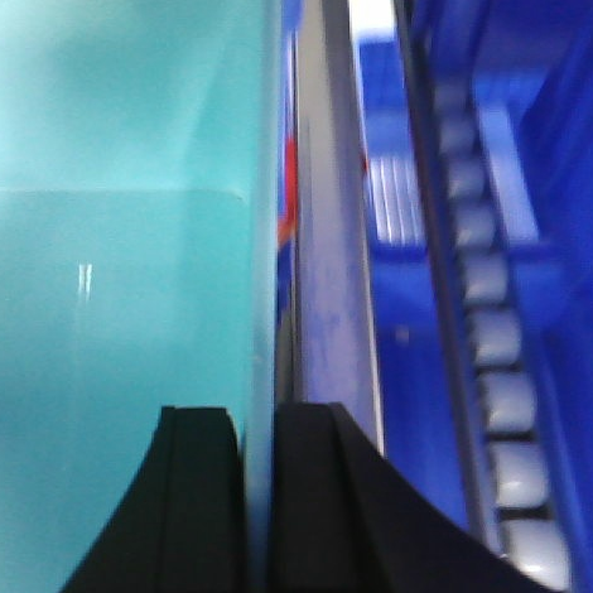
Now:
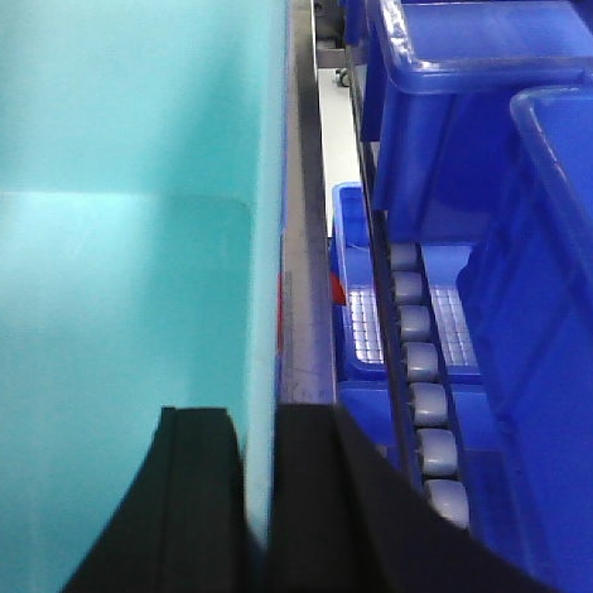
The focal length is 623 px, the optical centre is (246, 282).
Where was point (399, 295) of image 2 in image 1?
[444, 151]
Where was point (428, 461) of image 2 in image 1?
[481, 352]
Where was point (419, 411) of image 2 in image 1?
[471, 291]
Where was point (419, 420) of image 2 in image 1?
[470, 302]
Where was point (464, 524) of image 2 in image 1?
[530, 426]
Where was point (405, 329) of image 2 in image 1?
[452, 192]
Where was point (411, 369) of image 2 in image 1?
[460, 239]
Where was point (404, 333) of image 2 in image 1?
[450, 197]
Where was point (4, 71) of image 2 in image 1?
out of view
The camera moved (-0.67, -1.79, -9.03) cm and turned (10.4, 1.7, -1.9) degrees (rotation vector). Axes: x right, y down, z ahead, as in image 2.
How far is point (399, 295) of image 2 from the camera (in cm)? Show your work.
Match in image 1: (444, 151)
Lens distortion: small
With the camera's turn undone = (444, 151) rotated by (-10.4, -1.7, 1.9) degrees = (422, 273)
Parallax in x = 422 − 399 = 23 px
Pixels from centre = 422 − 246 = 176 px
Depth = (focal length × move right − pixels from centre × move ahead) / parallax = (623 × (-0.67) − 176 × (-9.03)) / 23 = (-417.41 − (-1589.28)) / 23 = 1171.87 / 23 = 51.0 cm
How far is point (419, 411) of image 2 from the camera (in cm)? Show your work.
Match in image 1: (471, 291)
Lens distortion: small
With the camera's turn undone = (471, 291) rotated by (-10.4, -1.7, 1.9) degrees = (452, 412)
Parallax in x = 452 − 419 = 33 px
Pixels from centre = 452 − 246 = 206 px
Depth = (focal length × move right − pixels from centre × move ahead) / parallax = (623 × (-0.67) − 206 × (-9.03)) / 33 = (-417.41 − (-1860.18)) / 33 = 1442.77 / 33 = 43.7 cm
